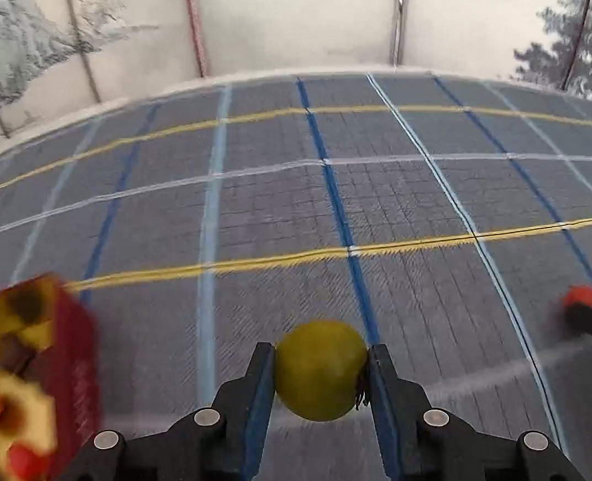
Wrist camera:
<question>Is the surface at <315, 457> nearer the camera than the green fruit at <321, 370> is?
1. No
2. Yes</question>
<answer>1. No</answer>
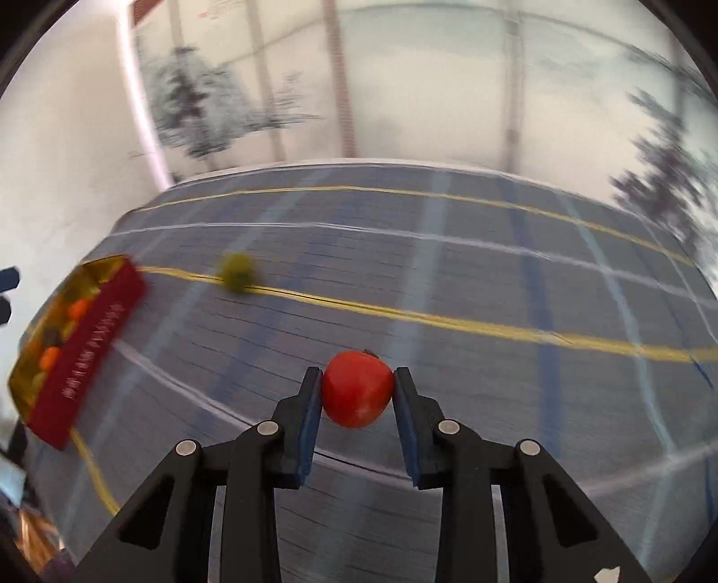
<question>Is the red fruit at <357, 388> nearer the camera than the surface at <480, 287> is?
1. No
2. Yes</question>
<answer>2. Yes</answer>
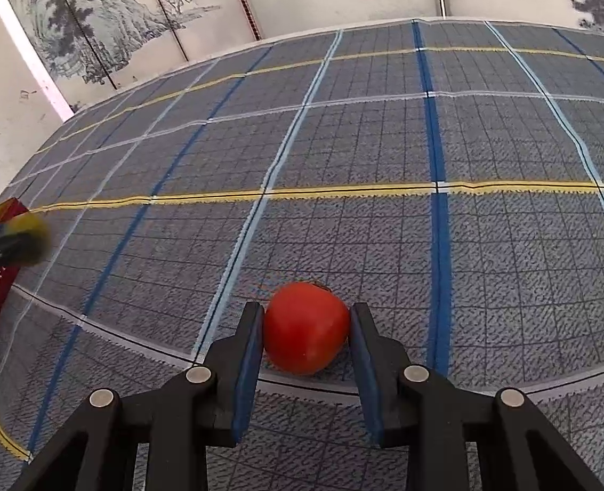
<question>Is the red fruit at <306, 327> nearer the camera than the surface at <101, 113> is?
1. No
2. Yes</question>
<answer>2. Yes</answer>
